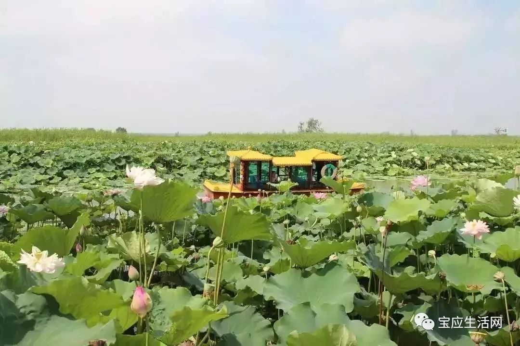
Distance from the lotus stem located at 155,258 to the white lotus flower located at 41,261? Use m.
About 0.59 m.
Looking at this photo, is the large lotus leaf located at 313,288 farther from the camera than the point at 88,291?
yes
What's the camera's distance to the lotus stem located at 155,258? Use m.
Roughly 3.09 m from the viewpoint.
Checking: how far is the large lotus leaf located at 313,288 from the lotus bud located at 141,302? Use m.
About 1.29 m apart.
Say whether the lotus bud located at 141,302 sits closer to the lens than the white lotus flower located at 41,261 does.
yes
